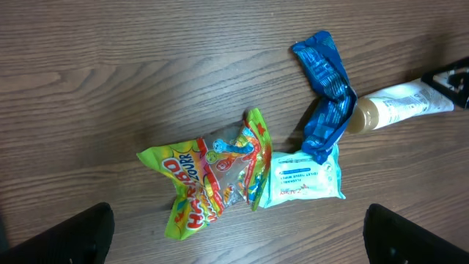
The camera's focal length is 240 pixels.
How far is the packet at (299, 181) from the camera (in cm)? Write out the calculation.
Actual span ≈ 6.5 cm
Edges: (296, 153), (302, 199)
Span in pixels = √((302 - 296)² + (199 - 153)²) = 46 px
Distance = focal length · actual span / span in pixels = 240 · 6.5 / 46 = 33.9 cm
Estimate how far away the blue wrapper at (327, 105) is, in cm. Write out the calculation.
Actual span ≈ 16.3 cm
Edges: (320, 31), (332, 148)
Span in pixels = √((332 - 320)² + (148 - 31)²) = 118 px
Distance = focal length · actual span / span in pixels = 240 · 16.3 / 118 = 33.2 cm
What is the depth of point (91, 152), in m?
0.305
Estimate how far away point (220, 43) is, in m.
0.319
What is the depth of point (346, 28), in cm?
35.0
